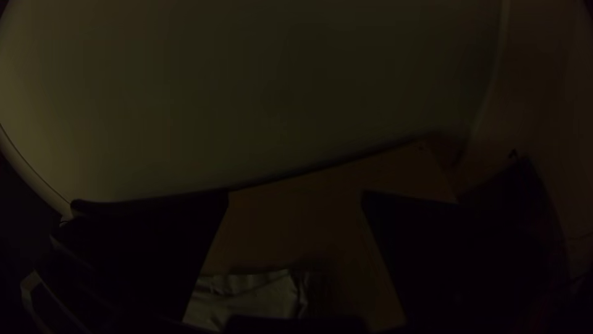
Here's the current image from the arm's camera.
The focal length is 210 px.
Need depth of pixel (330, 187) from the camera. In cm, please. 43.6 centimeters, roughly.
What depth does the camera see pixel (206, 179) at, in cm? Its depth is about 50.7 centimeters.
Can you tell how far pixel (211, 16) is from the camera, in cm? Close to 24.3 centimeters.
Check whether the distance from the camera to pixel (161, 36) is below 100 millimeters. no
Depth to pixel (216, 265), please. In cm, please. The depth is 37.5 centimeters.
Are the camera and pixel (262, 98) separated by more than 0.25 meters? yes
